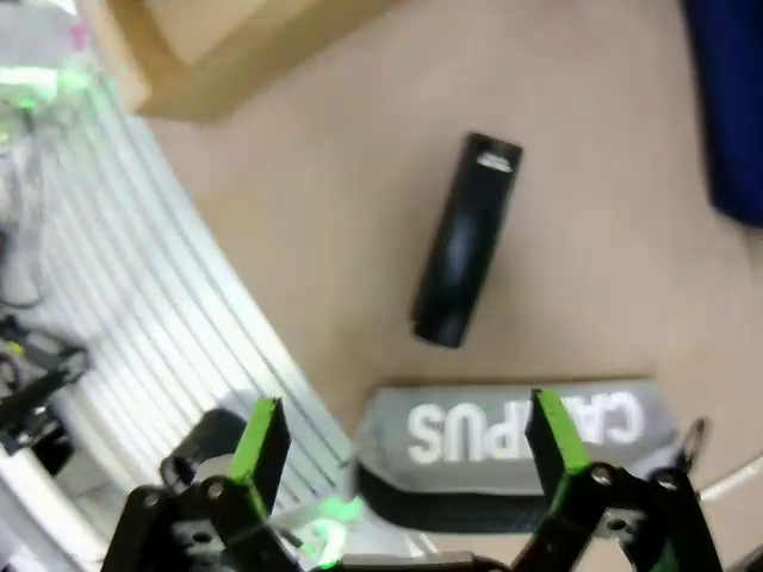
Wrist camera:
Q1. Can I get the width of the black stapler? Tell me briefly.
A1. About 3.0 centimetres, judging by the image.

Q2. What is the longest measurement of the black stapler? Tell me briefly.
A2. It comes to about 11.0 centimetres.

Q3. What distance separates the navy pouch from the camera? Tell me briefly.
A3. It's roughly 18.2 centimetres from the lens.

